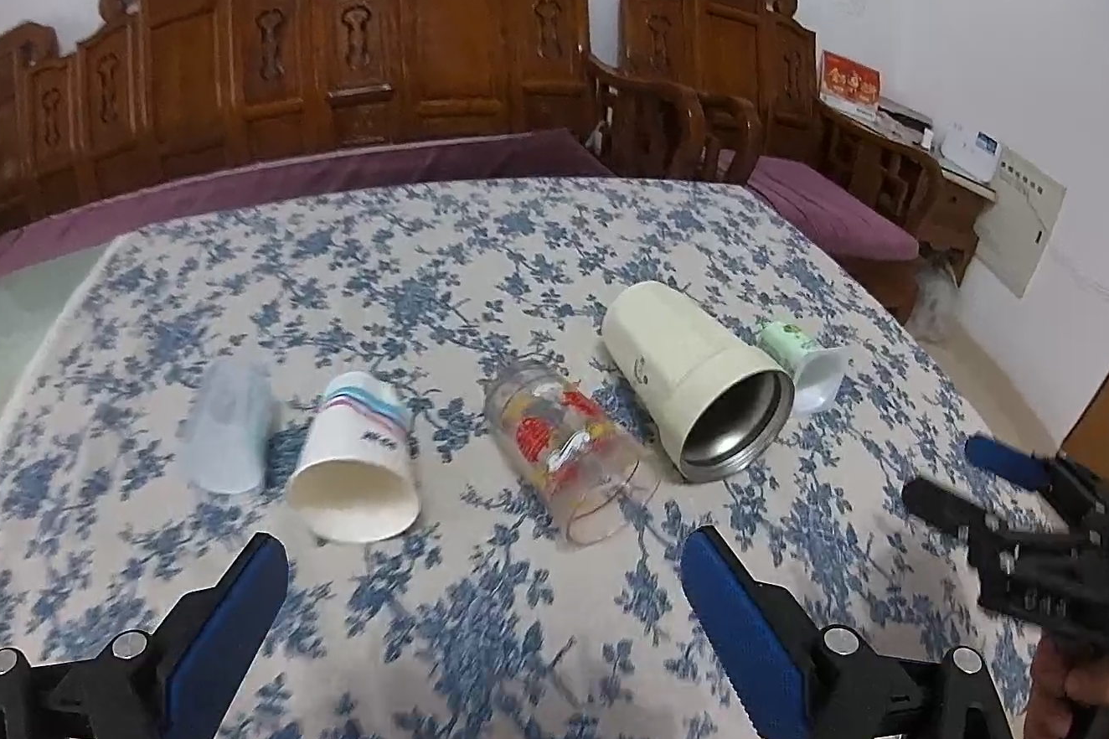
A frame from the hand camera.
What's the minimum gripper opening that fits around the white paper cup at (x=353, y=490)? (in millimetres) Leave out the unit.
61
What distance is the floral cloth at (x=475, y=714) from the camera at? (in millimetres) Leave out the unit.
213
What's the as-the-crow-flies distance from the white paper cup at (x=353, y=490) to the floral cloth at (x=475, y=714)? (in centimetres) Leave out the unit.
13
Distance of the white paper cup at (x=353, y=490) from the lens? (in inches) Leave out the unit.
10
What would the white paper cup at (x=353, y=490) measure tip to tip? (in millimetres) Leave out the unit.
97
